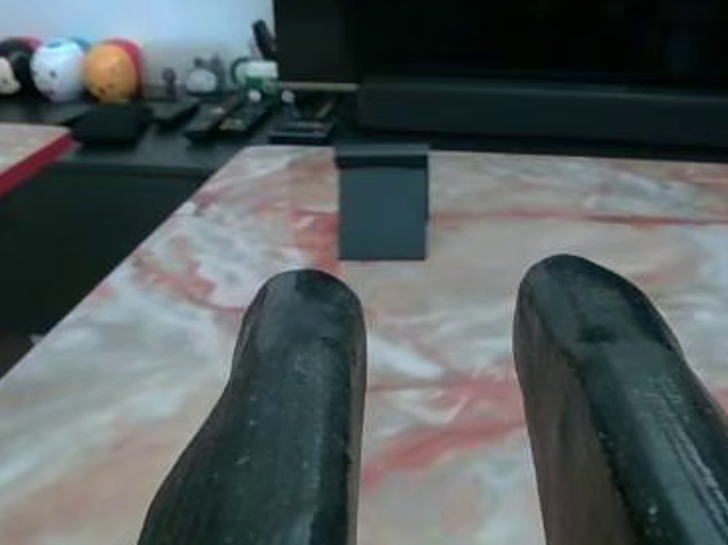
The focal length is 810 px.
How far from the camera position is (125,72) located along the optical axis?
1.54 metres

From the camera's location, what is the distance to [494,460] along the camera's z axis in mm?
401

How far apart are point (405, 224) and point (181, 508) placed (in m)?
0.53

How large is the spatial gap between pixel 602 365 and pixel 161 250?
591 mm

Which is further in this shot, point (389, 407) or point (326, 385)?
point (389, 407)

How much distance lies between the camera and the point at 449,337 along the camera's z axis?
0.51 m

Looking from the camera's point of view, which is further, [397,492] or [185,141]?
[185,141]

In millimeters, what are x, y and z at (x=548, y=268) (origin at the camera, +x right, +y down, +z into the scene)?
(22, 0, 98)

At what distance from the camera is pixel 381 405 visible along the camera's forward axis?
44.5 cm

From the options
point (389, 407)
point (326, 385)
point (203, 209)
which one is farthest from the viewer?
point (203, 209)

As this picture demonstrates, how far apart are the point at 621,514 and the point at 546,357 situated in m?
0.03

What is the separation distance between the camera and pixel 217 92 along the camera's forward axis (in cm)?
154.0

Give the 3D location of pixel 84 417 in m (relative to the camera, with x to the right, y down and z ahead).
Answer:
(-0.152, 0.079, 0.447)

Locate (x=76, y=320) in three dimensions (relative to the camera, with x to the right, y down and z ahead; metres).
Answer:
(-0.191, 0.032, 0.544)

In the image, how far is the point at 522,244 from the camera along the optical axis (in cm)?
62.3

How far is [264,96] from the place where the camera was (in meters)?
1.49

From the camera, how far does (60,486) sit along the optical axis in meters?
0.40

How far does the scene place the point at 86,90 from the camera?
1574mm

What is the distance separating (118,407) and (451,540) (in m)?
0.20

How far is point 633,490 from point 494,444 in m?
0.36

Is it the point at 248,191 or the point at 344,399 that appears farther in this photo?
the point at 248,191

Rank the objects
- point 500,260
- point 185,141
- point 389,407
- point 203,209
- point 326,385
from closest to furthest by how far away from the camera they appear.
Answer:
1. point 326,385
2. point 389,407
3. point 500,260
4. point 203,209
5. point 185,141
